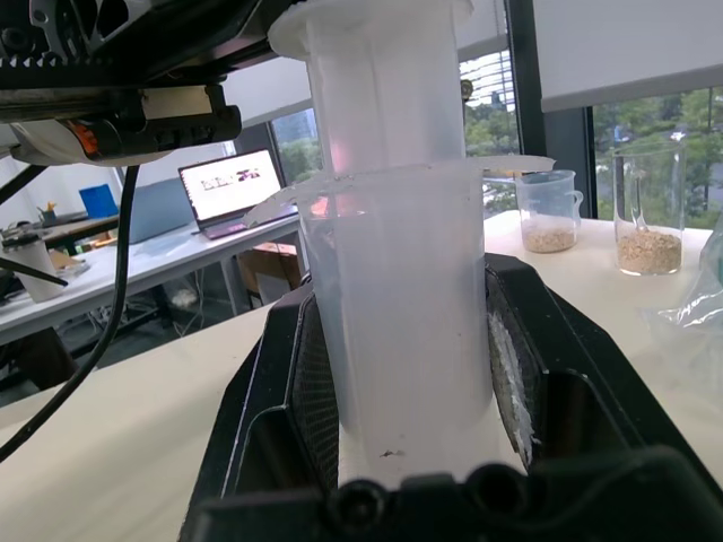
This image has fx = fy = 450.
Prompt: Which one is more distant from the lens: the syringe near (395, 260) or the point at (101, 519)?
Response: Looks like the point at (101, 519).

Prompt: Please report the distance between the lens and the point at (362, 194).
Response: Maybe 2.9 inches.

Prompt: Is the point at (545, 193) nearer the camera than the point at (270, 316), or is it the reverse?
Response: The point at (270, 316) sits closer.

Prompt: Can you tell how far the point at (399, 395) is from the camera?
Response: It's about 3.2 inches away.

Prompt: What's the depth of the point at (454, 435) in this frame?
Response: Maybe 3.4 inches.

